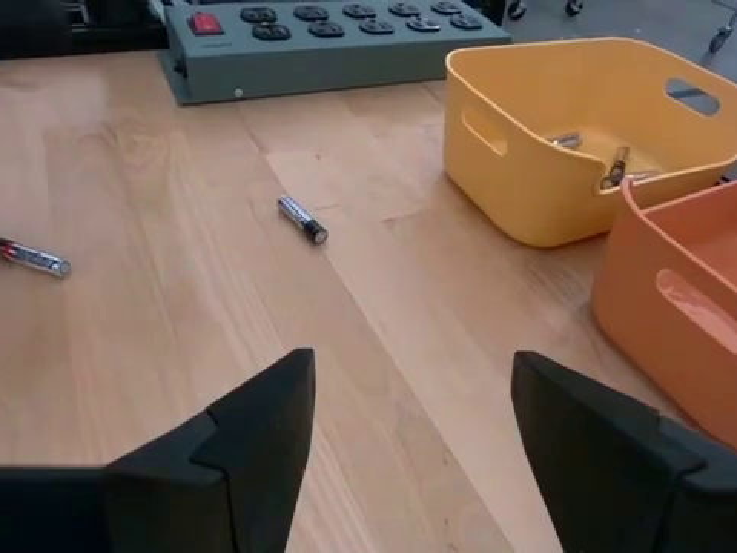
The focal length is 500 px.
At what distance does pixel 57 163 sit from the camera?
32.9 cm

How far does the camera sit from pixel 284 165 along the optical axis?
0.357 meters

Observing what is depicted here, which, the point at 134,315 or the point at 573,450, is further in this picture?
the point at 134,315

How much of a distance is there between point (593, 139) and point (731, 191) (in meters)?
0.136

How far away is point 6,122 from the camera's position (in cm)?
35.8

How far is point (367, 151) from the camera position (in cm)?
38.0

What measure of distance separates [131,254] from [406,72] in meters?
0.307

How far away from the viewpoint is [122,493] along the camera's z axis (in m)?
0.037

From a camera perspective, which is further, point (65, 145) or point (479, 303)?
point (65, 145)

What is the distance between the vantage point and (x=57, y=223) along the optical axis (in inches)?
11.37

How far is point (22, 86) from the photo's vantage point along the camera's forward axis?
396mm

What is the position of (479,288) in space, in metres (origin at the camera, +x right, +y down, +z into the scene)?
(0.064, 0.007, 0.288)

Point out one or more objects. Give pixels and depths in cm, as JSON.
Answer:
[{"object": "yellow bin", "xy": [598, 129], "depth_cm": 42.5}]

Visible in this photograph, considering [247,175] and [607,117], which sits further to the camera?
[607,117]

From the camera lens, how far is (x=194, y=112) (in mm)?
394

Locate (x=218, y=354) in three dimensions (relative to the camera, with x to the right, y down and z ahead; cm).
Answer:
(-7.1, 3.7, 23.7)

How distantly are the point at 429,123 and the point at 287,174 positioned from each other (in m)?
0.143

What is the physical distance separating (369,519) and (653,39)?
385.7cm
